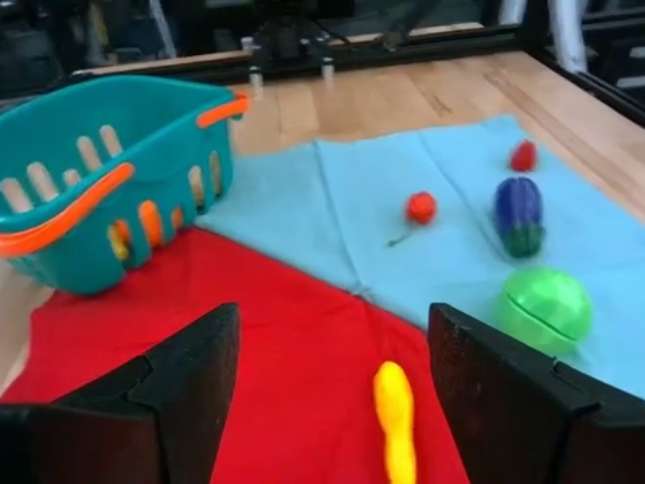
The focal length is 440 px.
Operator: How far forward must the end effector still travel before its fingertips draw level with the small yellow elongated toy vegetable near (x=394, y=398)? In inches, please.
Robot: 3.3 inches.
Operator: Is the purple eggplant near (x=520, y=227) beyond where the jaws end up after a 6 inches advance along their pointing direction? Write 1 for yes and 0 for no.
Robot: 1
Operator: Quick one: in the hand's frame, is the small yellow elongated toy vegetable near (x=394, y=398) up or down from the tool line, and how far? In inches, please.
Robot: 3.6 inches down.
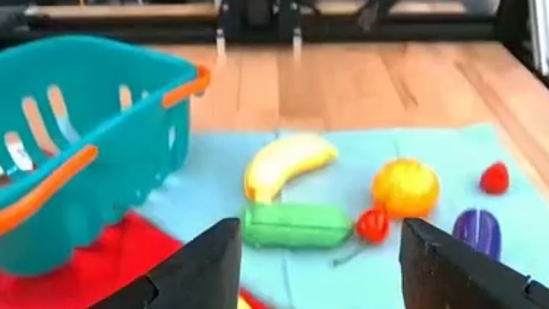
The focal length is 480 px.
Operator: How far forward must the end effector still travel before its fingertips draw level with the orange pumpkin near (x=407, y=189)? In inches, please.
Robot: 9.4 inches.
Operator: Is the purple eggplant near (x=475, y=232) beyond where the jaws end up after a 11 inches advance along their pointing direction? Write 1 for yes and 0 for no.
Robot: 0
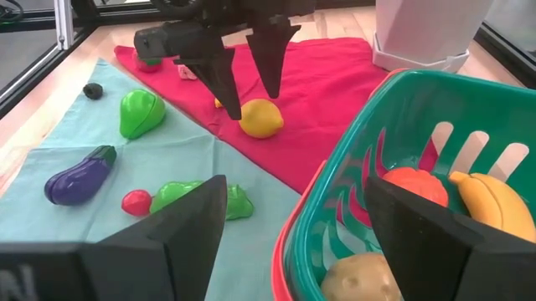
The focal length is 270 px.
Operator: How far forward must the end effector still travel before its fingertips draw level with the orange pumpkin near (x=414, y=180)? In inches, please.
Robot: 4.1 inches.
Operator: Is the banana near (x=496, y=205) beyond where the jaws end up after a 2.2 inches advance along their pointing direction? Write 1 for yes and 0 for no.
Robot: 1
